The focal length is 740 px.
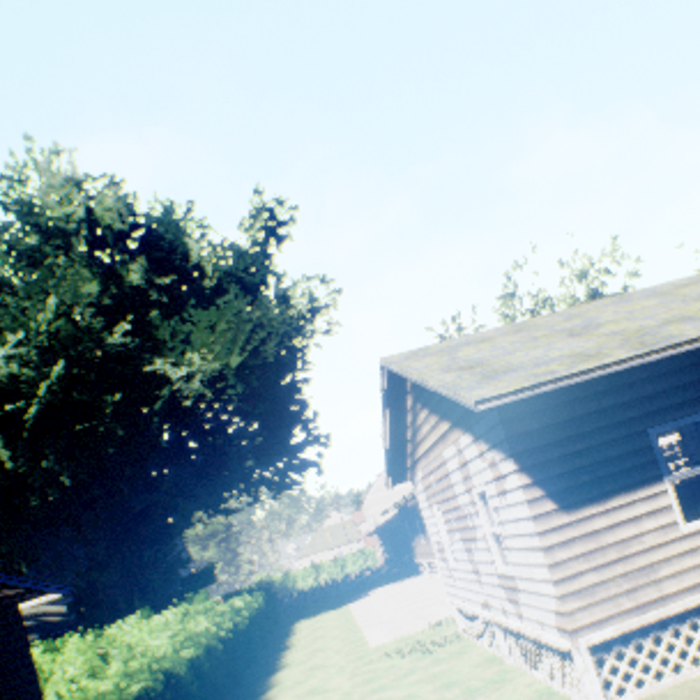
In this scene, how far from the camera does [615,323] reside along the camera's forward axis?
40.0 feet

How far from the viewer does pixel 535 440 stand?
1008cm

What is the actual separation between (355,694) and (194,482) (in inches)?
976

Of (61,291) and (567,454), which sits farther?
(61,291)

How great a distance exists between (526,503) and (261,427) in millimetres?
34822

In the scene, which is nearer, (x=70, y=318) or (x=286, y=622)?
(x=70, y=318)

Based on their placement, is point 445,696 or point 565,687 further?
point 445,696

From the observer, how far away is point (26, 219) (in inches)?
1666

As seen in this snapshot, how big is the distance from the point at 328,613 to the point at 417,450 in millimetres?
25041

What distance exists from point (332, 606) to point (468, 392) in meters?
36.8

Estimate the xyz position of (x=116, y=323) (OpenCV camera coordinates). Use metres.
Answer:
(-13.10, -1.13, 45.82)

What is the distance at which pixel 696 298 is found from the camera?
12.7 m

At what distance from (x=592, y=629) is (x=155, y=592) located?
3730 centimetres

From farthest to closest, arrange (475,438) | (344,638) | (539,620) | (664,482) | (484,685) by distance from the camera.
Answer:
1. (344,638)
2. (484,685)
3. (475,438)
4. (539,620)
5. (664,482)

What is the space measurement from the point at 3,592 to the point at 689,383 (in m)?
18.2

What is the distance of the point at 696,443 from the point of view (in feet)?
66.7

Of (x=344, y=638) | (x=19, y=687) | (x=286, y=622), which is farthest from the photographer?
(x=286, y=622)

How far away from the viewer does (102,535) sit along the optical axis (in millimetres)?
42412

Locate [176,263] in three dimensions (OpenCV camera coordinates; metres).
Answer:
(-9.00, -4.29, 42.74)

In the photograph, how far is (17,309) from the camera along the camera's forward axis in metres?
39.4

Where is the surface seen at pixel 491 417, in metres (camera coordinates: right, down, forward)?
(2.08, 1.01, 10.52)

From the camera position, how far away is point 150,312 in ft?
156

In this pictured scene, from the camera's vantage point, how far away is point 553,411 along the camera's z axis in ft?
33.5
